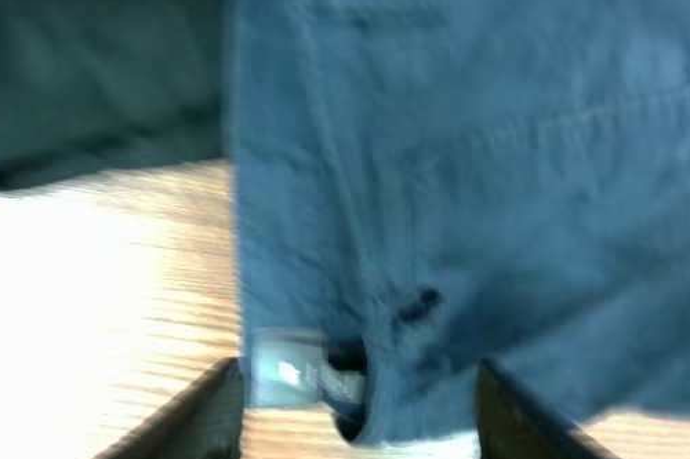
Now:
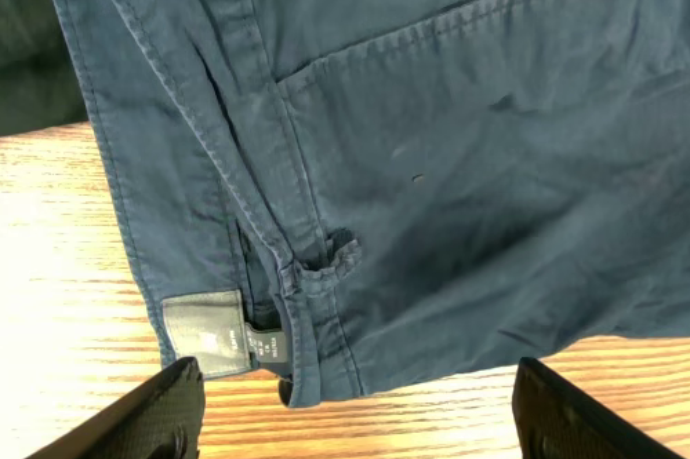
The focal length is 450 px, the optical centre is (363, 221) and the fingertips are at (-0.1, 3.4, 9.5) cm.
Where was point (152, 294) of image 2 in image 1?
[249, 323]
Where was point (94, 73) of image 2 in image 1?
[246, 130]
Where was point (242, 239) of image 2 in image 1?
[337, 286]
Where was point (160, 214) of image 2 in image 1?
[273, 255]
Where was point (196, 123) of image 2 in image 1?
[347, 182]
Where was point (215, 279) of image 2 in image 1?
[306, 317]
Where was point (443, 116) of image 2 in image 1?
[527, 201]
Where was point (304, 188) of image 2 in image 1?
[410, 248]
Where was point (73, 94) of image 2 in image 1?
[212, 140]
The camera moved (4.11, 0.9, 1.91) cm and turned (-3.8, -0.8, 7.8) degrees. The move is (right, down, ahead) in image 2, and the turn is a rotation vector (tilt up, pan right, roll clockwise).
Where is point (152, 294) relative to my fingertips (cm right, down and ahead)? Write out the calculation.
Match in image 1: (249, 323)
Lens distortion: small
With the camera's turn undone = (249, 323) rotated by (3.8, 0.8, -7.8) degrees = (270, 306)
Parallax in x = 270 − 152 = 118 px
Pixels from centre = 270 − 363 = -93 px
Depth = (focal length × move right − pixels from centre × move ahead) ÷ parallax = (450 × 4.11 − (-93) × 1.91) ÷ 118 = (1849.5 − (-177.63)) ÷ 118 = 2027.13 ÷ 118 = 17.2 cm
Right of the camera = (x − centre x) × depth ÷ focal length = (152 − 363) × 17.2 ÷ 450 = -8.1 cm
Down from the camera = (y − centre y) × depth ÷ focal length = (294 − 221) × 17.2 ÷ 450 = 2.8 cm
From the fingertips = (right, down, depth) − fingertips = (-8.1, 2.8, 17.2) − (-0.1, 3.4, 9.5) = (-8.0, -0.6, 7.7) cm
Would the fingertips close on that exact spot? no
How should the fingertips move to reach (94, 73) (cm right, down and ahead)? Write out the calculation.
Match in image 1: (246, 130)
Lens distortion: small
With the camera's turn undone = (246, 130) rotated by (3.8, 0.8, -7.8) degrees = (238, 116)
Parallax in x = 238 − 94 = 144 px
Pixels from centre = 238 − 363 = -125 px
Depth = (focal length × move right − pixels from centre × move ahead) ÷ parallax = (450 × 4.11 − (-125) × 1.91) ÷ 144 = (1849.5 − (-238.75)) ÷ 144 = 2088.25 ÷ 144 = 14.5 cm
Right of the camera = (x − centre x) × depth ÷ focal length = (94 − 363) × 14.5 ÷ 450 = -8.7 cm
Down from the camera = (y − centre y) × depth ÷ focal length = (73 − 221) × 14.5 ÷ 450 = -4.8 cm
From the fingertips = (right, down, depth) − fingertips = (-8.7, -4.8, 14.5) − (-0.1, 3.4, 9.5) = (-8.6, -8.2, 5.0) cm
Would the fingertips close on that exact spot? no
